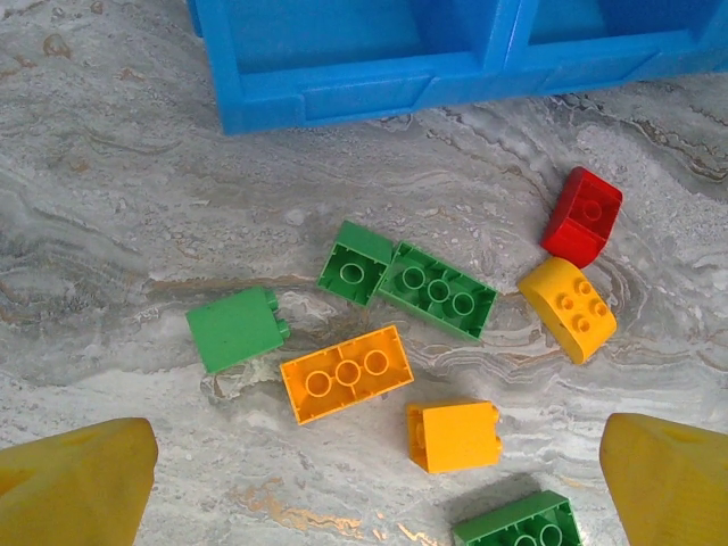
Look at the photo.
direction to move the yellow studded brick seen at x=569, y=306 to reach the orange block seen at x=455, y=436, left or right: left
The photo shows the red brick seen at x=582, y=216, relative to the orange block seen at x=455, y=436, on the right.
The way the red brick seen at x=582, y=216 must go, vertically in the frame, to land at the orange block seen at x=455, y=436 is down.
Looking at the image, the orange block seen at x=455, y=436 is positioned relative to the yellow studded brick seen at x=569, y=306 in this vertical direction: down.
